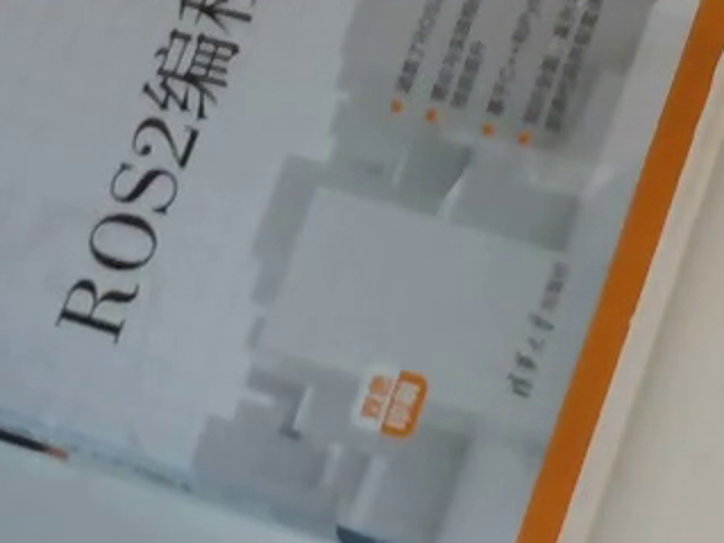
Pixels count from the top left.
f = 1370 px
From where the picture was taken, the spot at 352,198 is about 12.4 in away.
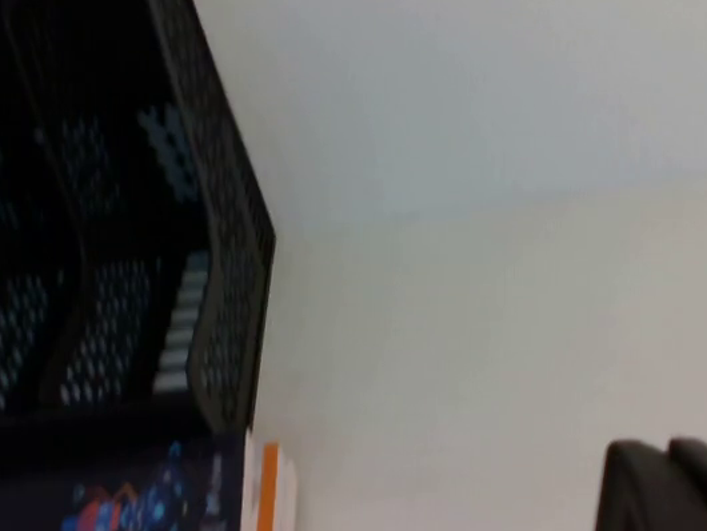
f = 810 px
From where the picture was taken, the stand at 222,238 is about 20.0 in away.
